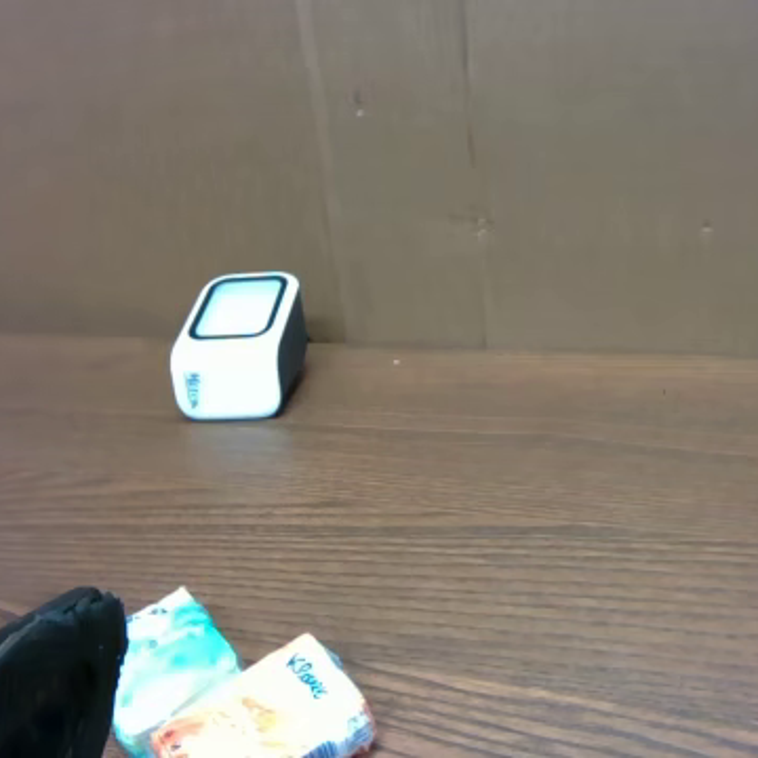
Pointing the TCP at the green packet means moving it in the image down.
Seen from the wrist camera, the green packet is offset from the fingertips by 12.7cm to the left.
